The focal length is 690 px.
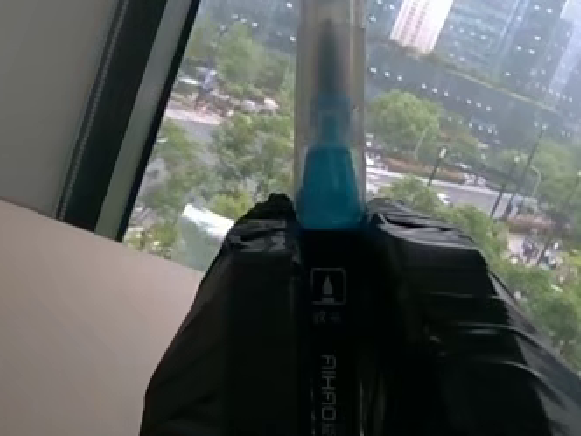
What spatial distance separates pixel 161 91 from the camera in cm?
88.0

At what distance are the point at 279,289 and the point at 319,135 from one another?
34 mm

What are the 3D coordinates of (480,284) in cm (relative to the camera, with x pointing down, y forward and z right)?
(0.7, 7.3, 2.0)

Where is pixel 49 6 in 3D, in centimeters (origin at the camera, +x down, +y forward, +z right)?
(-23.9, 73.6, -27.2)

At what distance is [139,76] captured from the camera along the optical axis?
80.9cm

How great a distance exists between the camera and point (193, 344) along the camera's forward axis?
67 mm

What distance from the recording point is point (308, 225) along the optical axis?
9.0 cm

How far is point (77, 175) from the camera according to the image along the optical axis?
87.0 cm

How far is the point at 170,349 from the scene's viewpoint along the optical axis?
0.232 ft

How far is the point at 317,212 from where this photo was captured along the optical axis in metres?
0.090

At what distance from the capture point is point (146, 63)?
2.626ft

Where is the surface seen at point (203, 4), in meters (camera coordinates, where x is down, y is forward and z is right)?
(-0.282, 0.874, -0.115)

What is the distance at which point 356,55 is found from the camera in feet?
0.338
